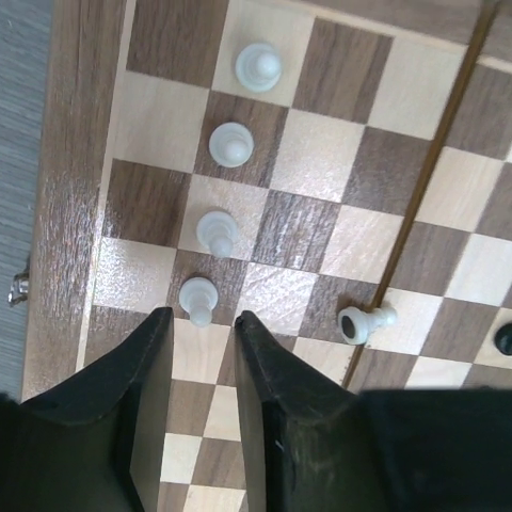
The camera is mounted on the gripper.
the white pawn @ (x=197, y=296) distance to camera: 184 mm
estimated depth of the little cream-white pawn @ (x=357, y=322): 188 mm
the white pawn @ (x=197, y=296) - width: 15 mm
